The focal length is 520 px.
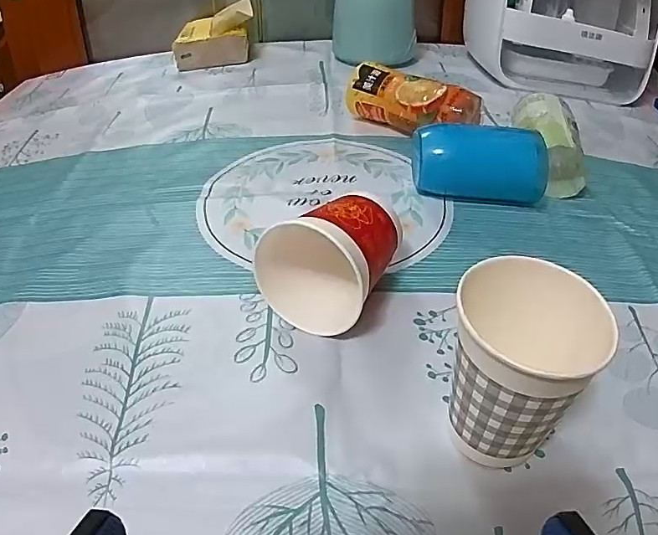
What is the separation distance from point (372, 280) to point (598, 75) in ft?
1.879

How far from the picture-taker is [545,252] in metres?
0.371

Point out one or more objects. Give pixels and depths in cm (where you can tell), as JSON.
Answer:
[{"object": "red paper cup", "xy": [330, 262], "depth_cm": 28.3}, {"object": "grey checked paper cup", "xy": [521, 364]}]

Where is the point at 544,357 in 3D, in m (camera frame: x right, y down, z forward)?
(0.105, 0.041, 0.233)

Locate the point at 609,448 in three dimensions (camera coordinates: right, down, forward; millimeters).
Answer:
(157, 93, 243)

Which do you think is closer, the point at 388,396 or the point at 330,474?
the point at 330,474

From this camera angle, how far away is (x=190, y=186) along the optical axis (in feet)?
1.424

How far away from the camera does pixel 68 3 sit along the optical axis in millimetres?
712

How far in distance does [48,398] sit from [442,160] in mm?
321

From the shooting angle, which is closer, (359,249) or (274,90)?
(359,249)

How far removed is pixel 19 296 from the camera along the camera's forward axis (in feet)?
1.102

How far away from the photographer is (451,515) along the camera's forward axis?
218mm

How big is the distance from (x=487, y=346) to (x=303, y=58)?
2.028 ft

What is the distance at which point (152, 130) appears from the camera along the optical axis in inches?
20.84

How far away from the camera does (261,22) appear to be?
0.796 metres

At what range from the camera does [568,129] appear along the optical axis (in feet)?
1.367

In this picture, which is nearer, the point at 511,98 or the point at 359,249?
the point at 359,249

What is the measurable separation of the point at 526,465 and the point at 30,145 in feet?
1.989
